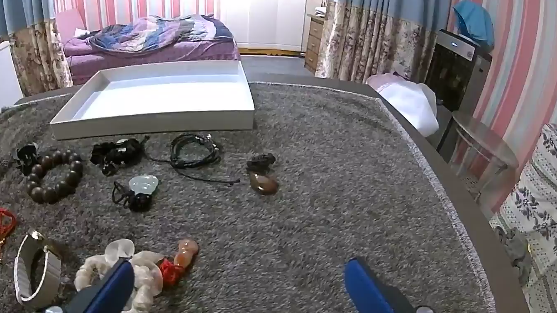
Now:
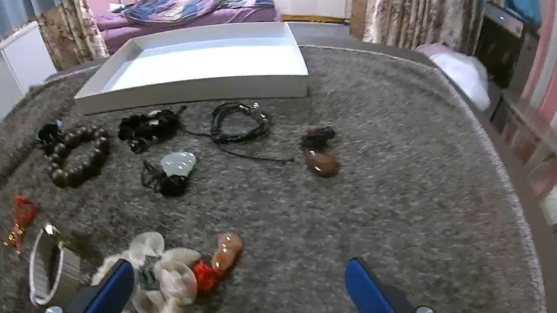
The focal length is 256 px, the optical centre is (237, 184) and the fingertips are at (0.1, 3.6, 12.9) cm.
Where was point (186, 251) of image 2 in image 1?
[152, 253]
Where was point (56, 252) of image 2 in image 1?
[38, 257]
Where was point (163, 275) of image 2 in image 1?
[135, 268]
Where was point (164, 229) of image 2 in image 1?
[133, 237]
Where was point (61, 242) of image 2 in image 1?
[46, 246]
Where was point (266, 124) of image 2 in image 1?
[217, 152]
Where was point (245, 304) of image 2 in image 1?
[202, 294]
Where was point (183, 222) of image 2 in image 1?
[148, 232]
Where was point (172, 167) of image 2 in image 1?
[138, 187]
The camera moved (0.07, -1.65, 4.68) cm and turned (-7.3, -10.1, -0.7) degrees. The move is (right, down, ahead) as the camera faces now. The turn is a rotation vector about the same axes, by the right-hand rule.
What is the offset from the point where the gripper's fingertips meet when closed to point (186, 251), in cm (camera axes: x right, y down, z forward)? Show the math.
Same point in image 1: (152, 253)
Lens distortion: too large to triangulate
Depth by eye: about 17.6 cm
Right of the camera: about -3.7 cm
Down from the camera: about 4.7 cm
From the fingertips = (right, down, depth) - fingertips = (-3.7, 4.7, 17.6) - (0.1, 3.6, 12.9) = (-3.8, 1.1, 4.7) cm
Between the fingers? no
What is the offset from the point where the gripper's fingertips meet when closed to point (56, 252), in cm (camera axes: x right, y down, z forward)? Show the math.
Same point in image 1: (38, 257)
Lens distortion: too large to triangulate
Depth by eye: about 19.0 cm
Right of the camera: about -17.1 cm
Down from the camera: about 6.4 cm
From the fingertips = (right, down, depth) - fingertips = (-17.1, 6.4, 19.0) - (0.1, 3.6, 12.9) = (-17.2, 2.8, 6.1) cm
Between the fingers? no
